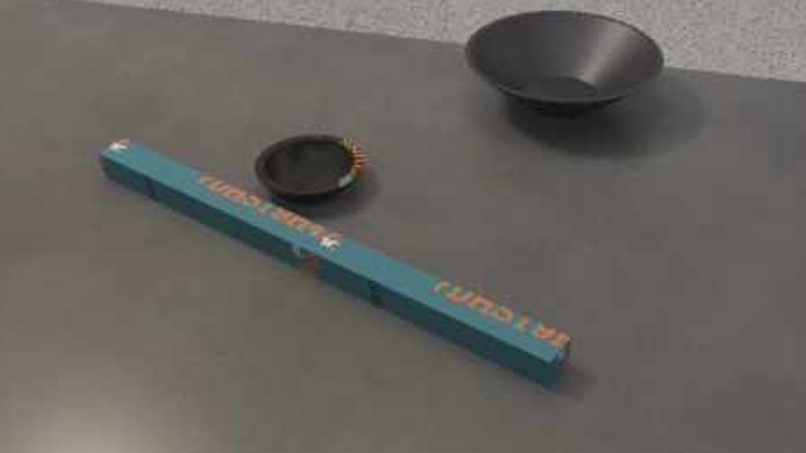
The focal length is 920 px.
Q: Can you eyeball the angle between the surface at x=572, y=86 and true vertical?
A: 89°
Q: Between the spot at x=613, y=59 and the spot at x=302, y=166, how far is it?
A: 18.2 centimeters
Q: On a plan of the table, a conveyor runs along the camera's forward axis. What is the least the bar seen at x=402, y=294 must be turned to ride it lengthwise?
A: 51°
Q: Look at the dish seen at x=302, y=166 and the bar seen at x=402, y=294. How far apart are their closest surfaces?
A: 1.0 centimeters
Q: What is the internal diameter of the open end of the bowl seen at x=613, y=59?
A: 9.8 centimeters
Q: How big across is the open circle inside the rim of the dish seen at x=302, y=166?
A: 4.2 centimeters
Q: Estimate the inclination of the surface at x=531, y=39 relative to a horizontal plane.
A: 41°
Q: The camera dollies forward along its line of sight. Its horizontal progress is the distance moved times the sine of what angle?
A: 53°
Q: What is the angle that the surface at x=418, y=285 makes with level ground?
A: 0°
